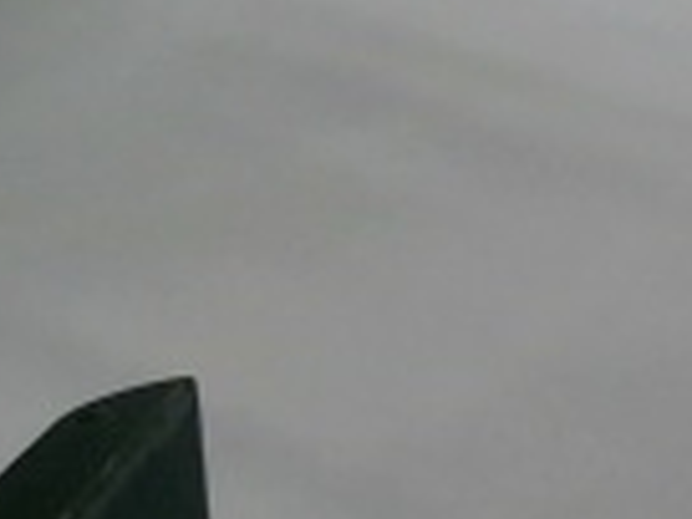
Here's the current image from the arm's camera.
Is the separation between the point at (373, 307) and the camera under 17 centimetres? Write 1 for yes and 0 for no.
0
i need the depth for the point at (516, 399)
roughly 24.7 centimetres
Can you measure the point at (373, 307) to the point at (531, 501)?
roughly 6.9 centimetres
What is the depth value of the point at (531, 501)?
roughly 22.7 centimetres
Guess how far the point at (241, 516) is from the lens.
roughly 23.6 centimetres
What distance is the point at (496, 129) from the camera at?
roughly 31.7 centimetres
